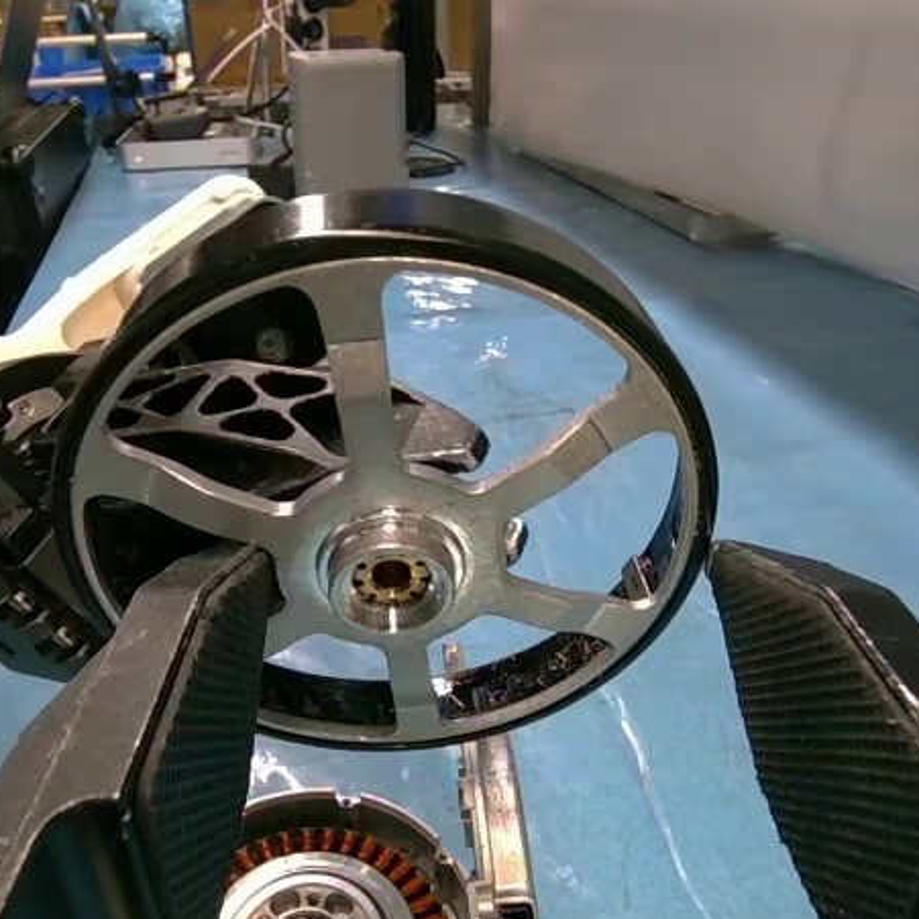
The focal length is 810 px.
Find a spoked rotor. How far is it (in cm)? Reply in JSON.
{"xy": [390, 545], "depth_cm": 10.2}
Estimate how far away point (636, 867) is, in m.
0.26
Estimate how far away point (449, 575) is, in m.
0.11
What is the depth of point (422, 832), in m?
0.23
